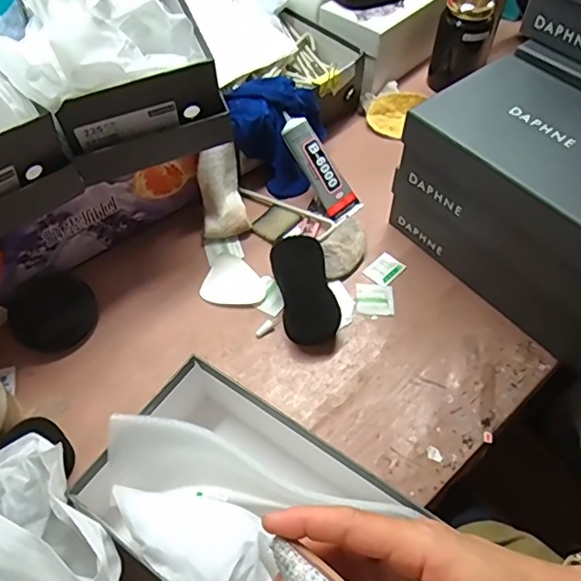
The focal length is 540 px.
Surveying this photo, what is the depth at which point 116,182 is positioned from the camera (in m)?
0.612

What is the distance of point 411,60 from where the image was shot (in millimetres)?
889

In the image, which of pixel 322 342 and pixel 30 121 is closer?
pixel 30 121

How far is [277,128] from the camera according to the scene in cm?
68.9

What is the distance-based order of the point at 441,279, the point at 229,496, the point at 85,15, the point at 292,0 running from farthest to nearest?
the point at 292,0 → the point at 441,279 → the point at 229,496 → the point at 85,15

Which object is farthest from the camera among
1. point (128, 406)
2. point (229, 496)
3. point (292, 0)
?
point (292, 0)

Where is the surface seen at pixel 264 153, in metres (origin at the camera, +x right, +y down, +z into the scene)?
(-0.034, -0.180, 0.710)

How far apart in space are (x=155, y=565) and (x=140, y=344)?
265mm

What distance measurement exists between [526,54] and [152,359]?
21.27 inches

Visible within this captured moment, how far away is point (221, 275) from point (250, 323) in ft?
0.256

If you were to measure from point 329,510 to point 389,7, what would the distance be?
768mm

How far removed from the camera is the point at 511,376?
581 mm

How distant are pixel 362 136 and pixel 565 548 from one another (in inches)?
28.54

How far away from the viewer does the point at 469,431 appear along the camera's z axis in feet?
1.797

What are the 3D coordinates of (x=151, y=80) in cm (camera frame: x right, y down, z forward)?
(-13.1, -19.7, 50.6)

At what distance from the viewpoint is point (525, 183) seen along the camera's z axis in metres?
0.479

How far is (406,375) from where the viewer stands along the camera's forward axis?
0.588 m

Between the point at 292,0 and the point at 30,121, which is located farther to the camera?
the point at 292,0

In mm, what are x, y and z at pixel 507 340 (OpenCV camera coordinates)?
(243, 56, 603)

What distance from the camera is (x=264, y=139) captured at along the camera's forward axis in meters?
0.696

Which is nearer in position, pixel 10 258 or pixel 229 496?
pixel 229 496

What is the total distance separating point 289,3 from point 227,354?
1.837ft

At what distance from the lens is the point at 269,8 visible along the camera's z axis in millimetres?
820
